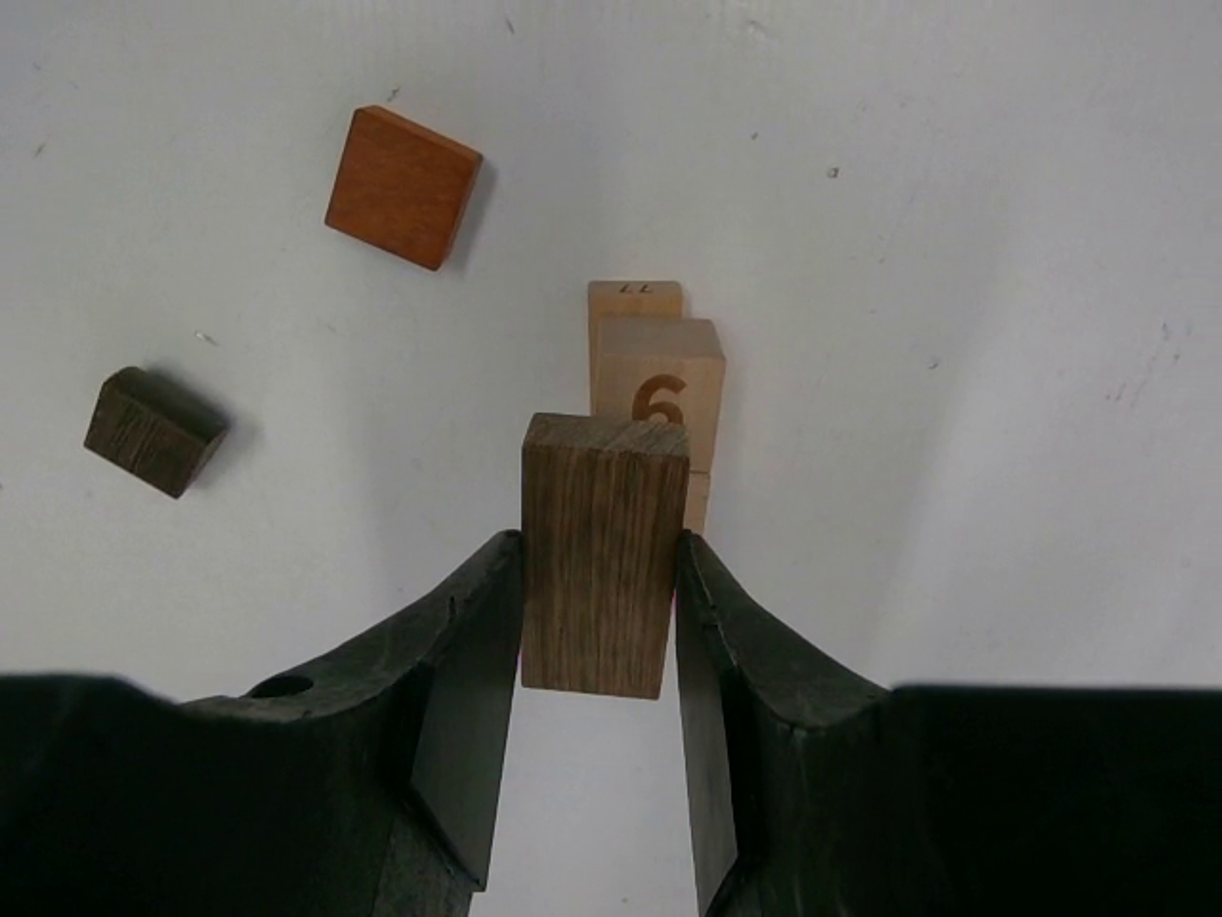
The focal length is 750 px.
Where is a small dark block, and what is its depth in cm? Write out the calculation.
Location: (149, 425)
Edges: (127, 471), (176, 387)
Size in the image = sqrt((176 - 127)^2 + (471 - 387)^2) = 97 px
True size: about 2.8 cm
Distance from the camera = focal length * true size / size in the image = 750 * 2.8 / 97 = 21.6 cm
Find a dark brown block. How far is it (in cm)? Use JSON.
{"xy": [604, 482], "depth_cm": 13.4}
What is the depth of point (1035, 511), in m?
0.243
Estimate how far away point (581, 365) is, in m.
0.218
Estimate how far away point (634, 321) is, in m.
0.192
